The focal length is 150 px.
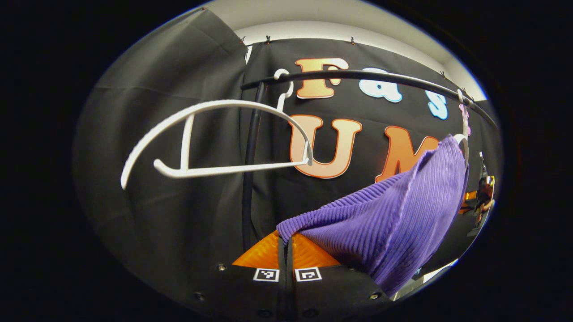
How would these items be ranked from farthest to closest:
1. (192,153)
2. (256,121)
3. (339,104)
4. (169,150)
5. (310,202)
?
(310,202), (339,104), (192,153), (169,150), (256,121)

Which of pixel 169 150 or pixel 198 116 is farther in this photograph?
pixel 198 116

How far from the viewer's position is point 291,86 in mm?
224

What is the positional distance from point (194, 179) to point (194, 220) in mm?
182

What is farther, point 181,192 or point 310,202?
point 310,202

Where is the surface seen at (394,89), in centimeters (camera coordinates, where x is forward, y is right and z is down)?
(45.4, 53.5, -41.2)

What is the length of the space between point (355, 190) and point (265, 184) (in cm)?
45.2

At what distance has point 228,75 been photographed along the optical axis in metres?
0.54

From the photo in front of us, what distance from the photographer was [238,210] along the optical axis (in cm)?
66.6

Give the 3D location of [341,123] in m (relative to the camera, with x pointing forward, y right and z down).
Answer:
(0.548, 0.236, -0.187)

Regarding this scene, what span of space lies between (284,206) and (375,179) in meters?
0.47

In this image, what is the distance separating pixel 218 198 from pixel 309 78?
1.928 feet

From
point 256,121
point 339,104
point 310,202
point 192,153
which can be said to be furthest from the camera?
point 310,202

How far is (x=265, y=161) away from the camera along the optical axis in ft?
2.35

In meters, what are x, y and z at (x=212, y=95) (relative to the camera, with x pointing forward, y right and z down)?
(0.468, -0.298, -0.310)

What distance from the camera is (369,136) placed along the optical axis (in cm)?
52.3

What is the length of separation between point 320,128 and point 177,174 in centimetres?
56.9

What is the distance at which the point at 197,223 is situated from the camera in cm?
43.1

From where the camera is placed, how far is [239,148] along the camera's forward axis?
0.66 meters

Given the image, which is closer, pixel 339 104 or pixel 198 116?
pixel 198 116

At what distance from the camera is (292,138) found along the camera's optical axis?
642mm

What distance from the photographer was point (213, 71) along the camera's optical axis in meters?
0.44

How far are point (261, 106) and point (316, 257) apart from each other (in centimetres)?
18.6
